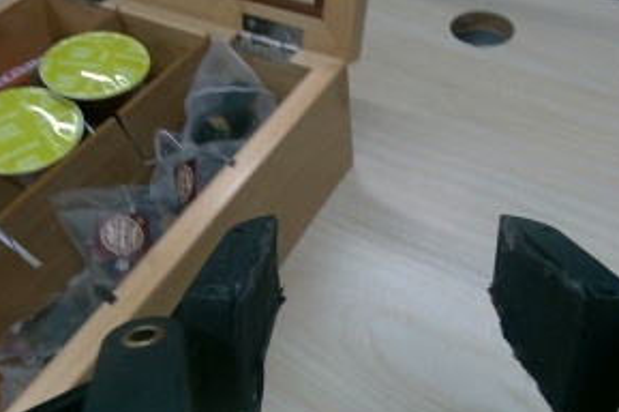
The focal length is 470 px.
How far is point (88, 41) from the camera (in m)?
0.25
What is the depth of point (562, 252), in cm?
8.2
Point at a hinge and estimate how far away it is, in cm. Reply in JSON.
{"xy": [268, 39], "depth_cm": 24.5}
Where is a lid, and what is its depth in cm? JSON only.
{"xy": [20, 129], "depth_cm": 22.0}
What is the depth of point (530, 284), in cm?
8.5
